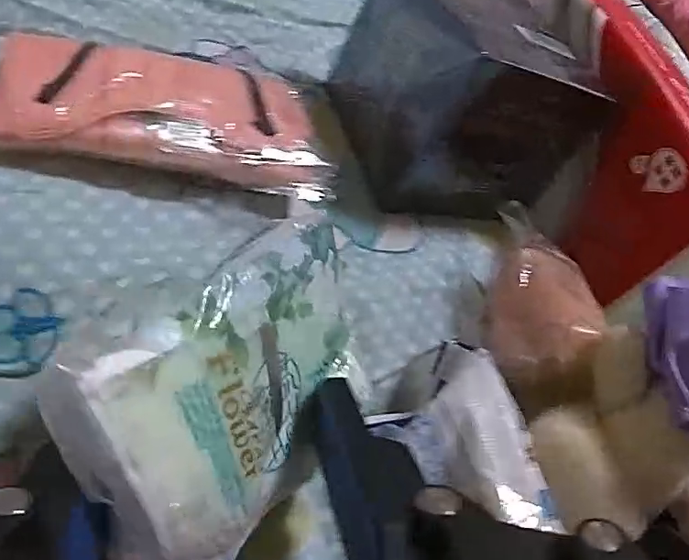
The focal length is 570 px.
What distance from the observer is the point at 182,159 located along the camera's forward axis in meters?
0.14

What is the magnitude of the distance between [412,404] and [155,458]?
80 millimetres

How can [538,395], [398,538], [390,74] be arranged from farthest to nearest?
[390,74] > [538,395] > [398,538]

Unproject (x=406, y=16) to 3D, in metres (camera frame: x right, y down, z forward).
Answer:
(0.025, -0.090, 0.180)

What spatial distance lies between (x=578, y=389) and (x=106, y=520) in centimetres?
12.8

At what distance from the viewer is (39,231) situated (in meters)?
0.12

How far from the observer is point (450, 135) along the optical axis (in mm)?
176

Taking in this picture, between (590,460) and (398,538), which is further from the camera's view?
(590,460)

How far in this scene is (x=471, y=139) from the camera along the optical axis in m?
0.18

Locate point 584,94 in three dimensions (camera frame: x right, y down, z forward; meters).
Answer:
(0.088, -0.063, 0.181)

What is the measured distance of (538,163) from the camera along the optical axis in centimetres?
20.7

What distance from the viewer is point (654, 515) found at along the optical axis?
135 mm

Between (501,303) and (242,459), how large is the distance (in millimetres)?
104

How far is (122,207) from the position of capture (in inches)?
5.29

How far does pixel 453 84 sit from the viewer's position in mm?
164

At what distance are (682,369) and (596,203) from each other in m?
0.09

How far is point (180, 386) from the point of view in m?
0.09

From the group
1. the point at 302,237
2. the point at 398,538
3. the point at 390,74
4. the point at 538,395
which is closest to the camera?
the point at 398,538

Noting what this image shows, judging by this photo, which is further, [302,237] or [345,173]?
[345,173]

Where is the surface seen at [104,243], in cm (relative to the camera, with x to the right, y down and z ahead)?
(-5.7, -0.9, 12.6)

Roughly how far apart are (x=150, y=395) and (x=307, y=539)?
6.0 centimetres

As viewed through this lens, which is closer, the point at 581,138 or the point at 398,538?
the point at 398,538

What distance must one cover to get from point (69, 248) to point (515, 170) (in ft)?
0.52
